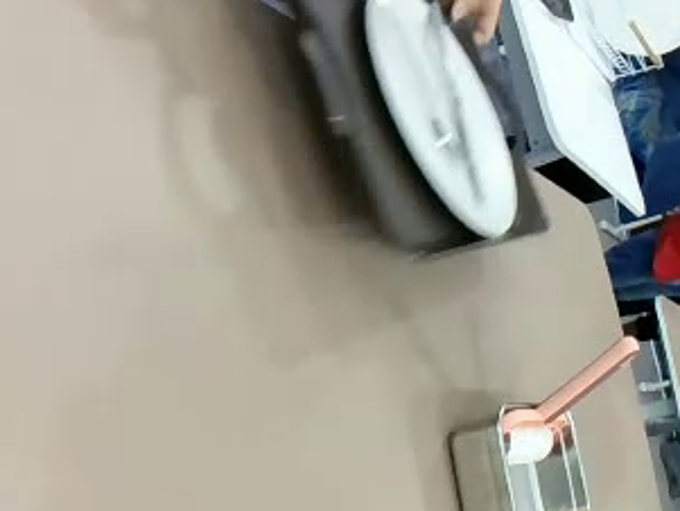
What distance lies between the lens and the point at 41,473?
0.365m

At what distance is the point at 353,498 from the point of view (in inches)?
21.85

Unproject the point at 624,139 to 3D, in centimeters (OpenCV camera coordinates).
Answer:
(64.6, -27.3, 178.7)

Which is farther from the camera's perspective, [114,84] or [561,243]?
[561,243]

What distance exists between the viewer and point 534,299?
965 mm

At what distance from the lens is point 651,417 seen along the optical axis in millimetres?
2055

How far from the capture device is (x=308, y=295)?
0.588 metres

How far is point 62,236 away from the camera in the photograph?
423 millimetres

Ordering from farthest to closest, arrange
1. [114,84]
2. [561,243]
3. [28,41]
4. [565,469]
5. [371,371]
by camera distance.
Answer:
[561,243] → [565,469] → [371,371] → [114,84] → [28,41]

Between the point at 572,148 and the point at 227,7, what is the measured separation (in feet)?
3.023

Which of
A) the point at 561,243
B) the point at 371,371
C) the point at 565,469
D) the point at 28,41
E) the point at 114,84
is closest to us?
the point at 28,41

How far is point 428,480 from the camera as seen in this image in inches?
25.27

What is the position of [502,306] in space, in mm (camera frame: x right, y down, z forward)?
(175, 54, 872)

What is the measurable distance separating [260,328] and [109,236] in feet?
0.425

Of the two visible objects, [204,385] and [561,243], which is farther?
[561,243]

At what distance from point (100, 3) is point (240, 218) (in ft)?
0.563

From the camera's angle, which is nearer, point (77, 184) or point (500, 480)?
point (77, 184)

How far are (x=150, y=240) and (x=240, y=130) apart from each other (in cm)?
14.2

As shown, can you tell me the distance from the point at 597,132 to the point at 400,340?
1071mm

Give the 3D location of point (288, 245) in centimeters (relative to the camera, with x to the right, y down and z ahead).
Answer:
(-3.7, -0.8, 58.6)

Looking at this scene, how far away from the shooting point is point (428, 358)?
706 mm

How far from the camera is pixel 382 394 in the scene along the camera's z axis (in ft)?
2.062

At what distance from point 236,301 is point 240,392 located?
0.060 meters
